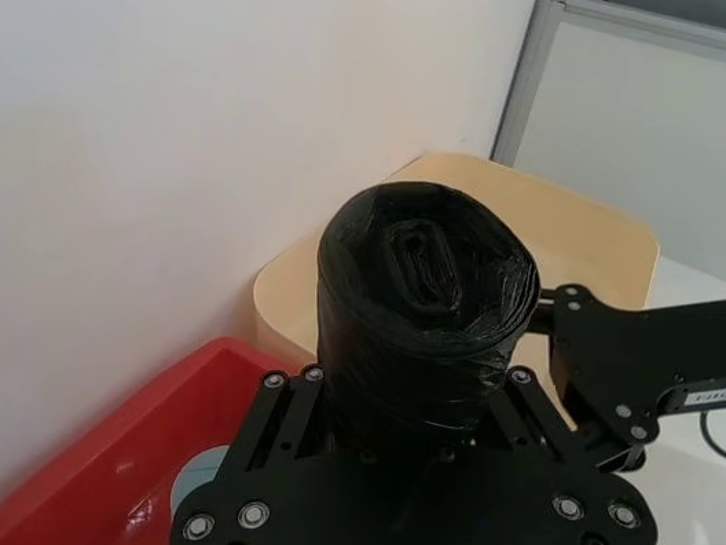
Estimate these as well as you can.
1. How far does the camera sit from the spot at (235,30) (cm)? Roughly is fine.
28 cm
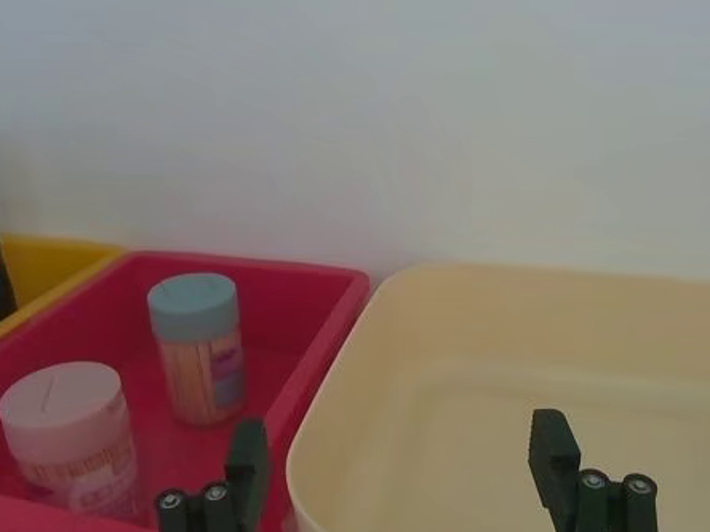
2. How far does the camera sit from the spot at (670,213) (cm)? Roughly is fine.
36 cm
